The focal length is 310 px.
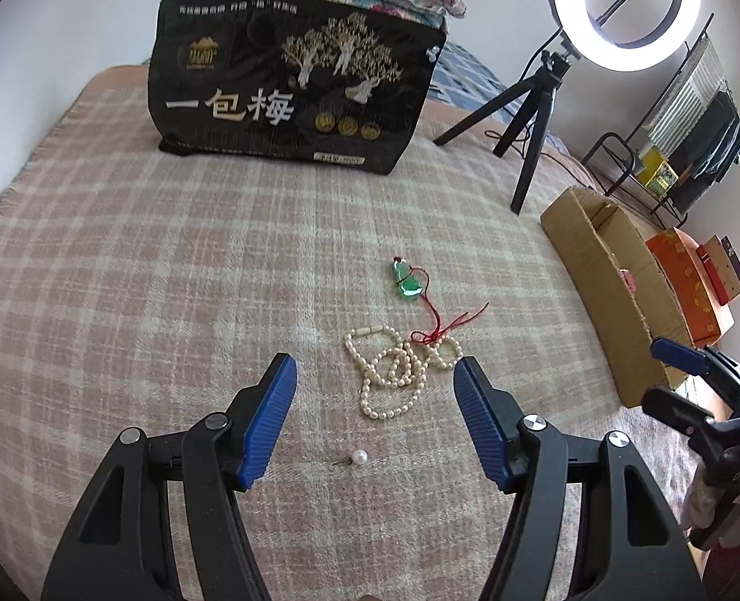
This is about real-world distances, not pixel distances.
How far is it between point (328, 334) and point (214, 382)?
74mm

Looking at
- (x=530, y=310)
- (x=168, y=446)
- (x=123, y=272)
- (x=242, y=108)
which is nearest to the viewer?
(x=168, y=446)

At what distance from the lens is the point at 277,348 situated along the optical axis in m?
0.17

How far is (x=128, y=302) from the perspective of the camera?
15.0 centimetres

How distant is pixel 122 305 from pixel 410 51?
27.5 cm

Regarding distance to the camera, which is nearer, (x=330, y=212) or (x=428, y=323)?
(x=428, y=323)

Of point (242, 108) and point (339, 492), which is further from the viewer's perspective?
point (242, 108)

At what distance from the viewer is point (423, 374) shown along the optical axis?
191mm

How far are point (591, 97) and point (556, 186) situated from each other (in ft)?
6.00

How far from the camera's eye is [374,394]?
177mm

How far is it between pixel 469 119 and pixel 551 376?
307 millimetres

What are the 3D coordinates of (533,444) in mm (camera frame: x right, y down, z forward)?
(42, 38, 66)

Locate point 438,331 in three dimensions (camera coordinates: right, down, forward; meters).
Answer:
(0.047, 0.022, 0.209)

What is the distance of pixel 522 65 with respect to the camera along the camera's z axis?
3.980 feet

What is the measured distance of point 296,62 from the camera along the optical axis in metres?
0.18

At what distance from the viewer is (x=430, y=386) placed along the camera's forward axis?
19.0 centimetres

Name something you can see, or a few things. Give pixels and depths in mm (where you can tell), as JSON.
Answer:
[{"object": "black snack bag", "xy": [291, 89], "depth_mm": 202}, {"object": "green pendant", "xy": [408, 280], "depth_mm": 224}, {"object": "loose pearl", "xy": [360, 457], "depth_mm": 152}, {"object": "tangled pearl necklace", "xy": [397, 372]}]

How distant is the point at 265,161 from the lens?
245 mm
